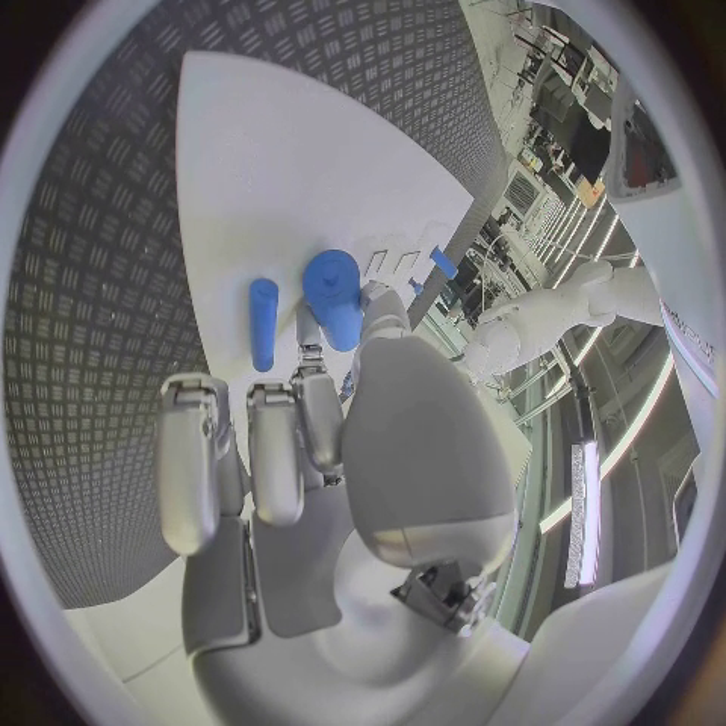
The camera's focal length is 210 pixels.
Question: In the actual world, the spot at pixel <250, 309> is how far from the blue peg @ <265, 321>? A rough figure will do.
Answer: 9 millimetres

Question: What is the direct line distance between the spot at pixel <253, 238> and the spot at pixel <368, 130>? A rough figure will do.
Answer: 70 millimetres

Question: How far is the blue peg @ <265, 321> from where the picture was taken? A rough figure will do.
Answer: 93 millimetres

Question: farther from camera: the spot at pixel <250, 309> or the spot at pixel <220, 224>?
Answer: the spot at pixel <250, 309>

